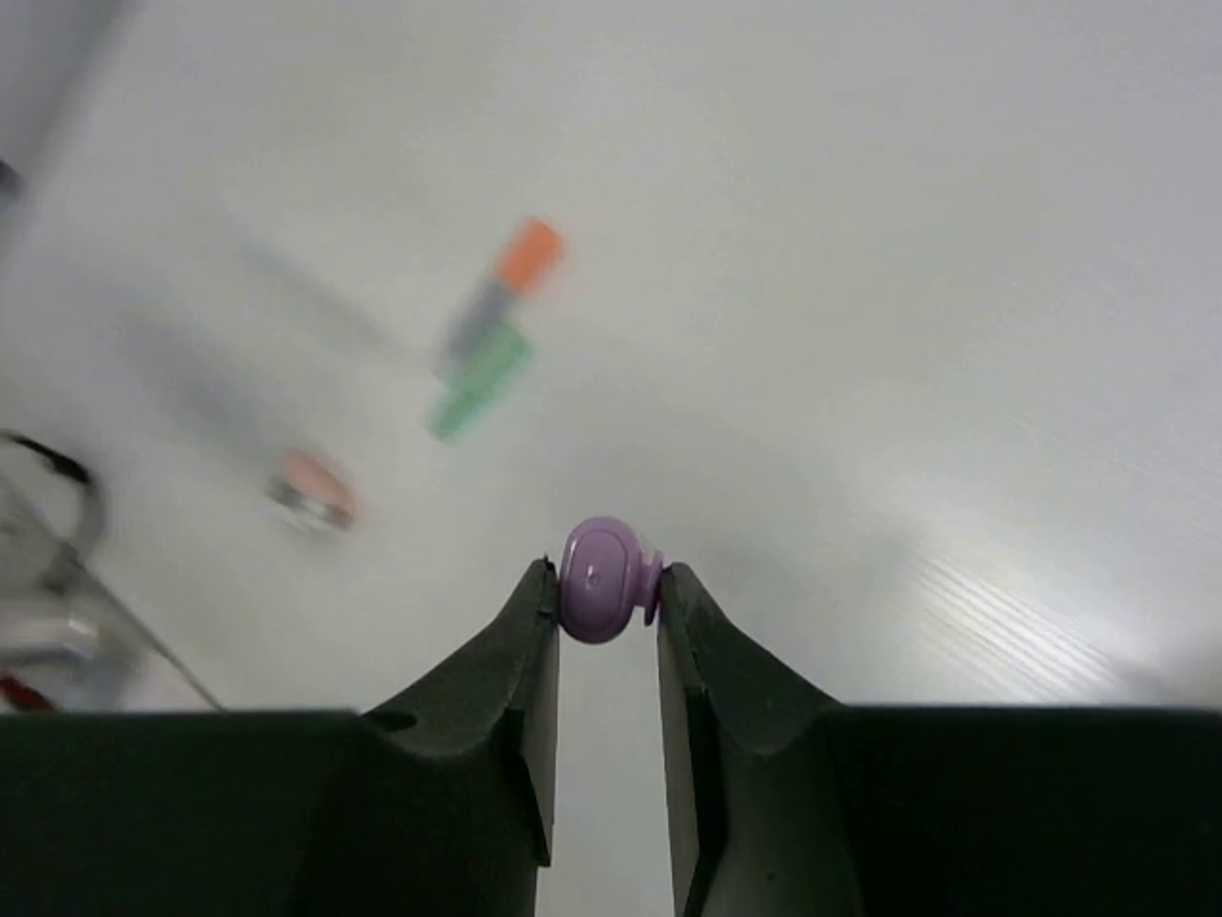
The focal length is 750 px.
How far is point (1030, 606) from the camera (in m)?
0.367
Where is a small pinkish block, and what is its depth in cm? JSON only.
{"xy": [310, 488], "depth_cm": 48.6}
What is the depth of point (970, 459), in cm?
38.3
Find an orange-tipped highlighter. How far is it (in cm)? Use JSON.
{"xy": [529, 251], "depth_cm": 47.5}
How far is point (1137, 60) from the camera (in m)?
0.379
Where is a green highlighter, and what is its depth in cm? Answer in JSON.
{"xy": [480, 375], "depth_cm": 47.2}
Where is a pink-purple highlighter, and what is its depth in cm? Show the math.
Position in the image: (608, 579)
Edge pixels: (595, 644), (621, 522)
Apparent span = sqrt((621 - 595)^2 + (644 - 522)^2) = 125 px
Real span ≈ 2.5 cm
Depth = focal length * real span / apparent span = 750 * 2.5 / 125 = 15.0 cm
